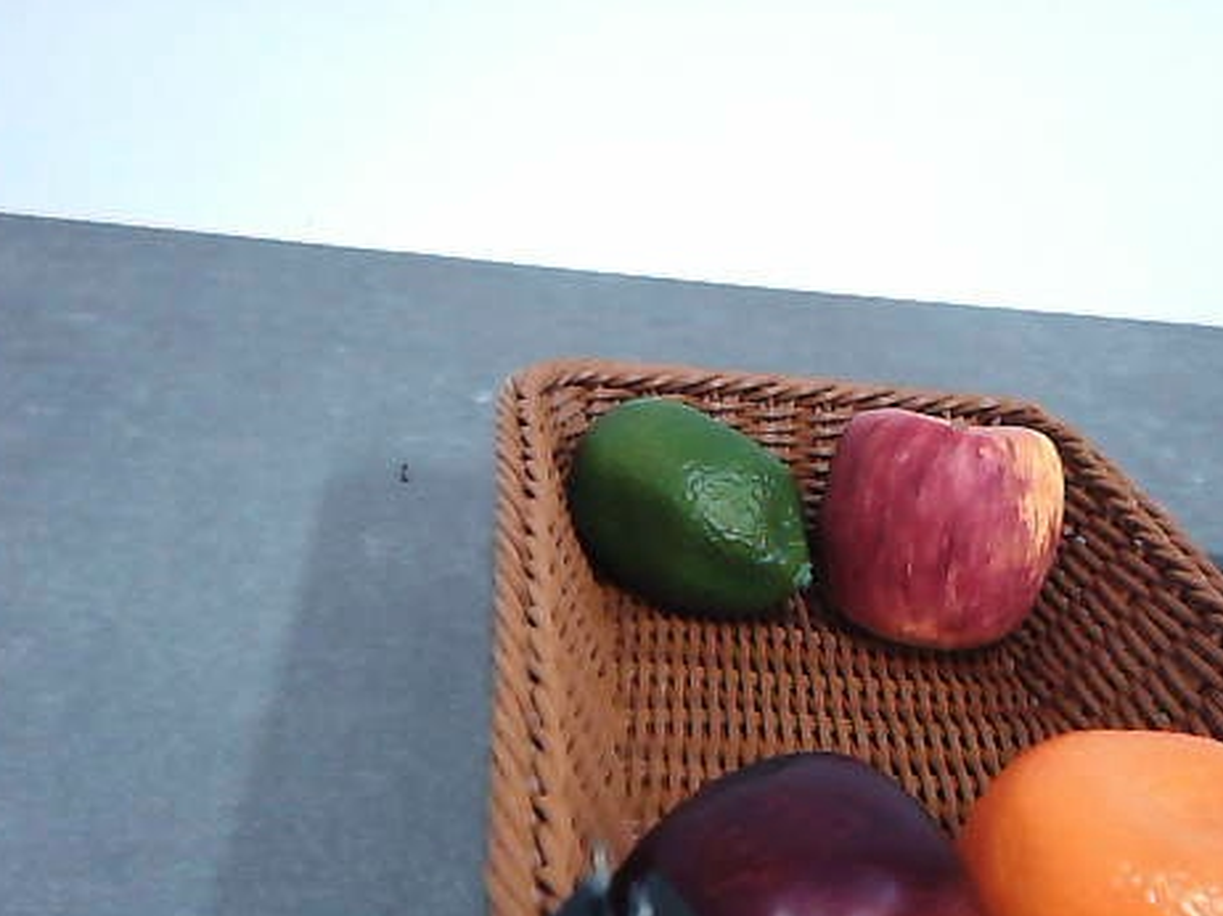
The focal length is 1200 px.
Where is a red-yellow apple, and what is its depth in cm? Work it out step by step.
Position in the image: (943, 509)
Edges: (820, 513), (1053, 548)
Size in the image = √((1053 - 820)² + (548 - 513)²) = 236 px
Actual size ≈ 6.7 cm
Distance = focal length · actual size / size in the image = 1200 · 6.7 / 236 = 34.1 cm
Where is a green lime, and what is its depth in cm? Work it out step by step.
Position in the image: (689, 514)
Edges: (578, 454), (809, 577)
Size in the image = √((809 - 578)² + (577 - 454)²) = 262 px
Actual size ≈ 8.0 cm
Distance = focal length · actual size / size in the image = 1200 · 8.0 / 262 = 36.6 cm
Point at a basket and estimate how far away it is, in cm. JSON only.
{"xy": [626, 700], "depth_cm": 33.6}
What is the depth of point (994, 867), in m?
0.233
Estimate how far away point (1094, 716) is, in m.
0.338
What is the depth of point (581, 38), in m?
0.643
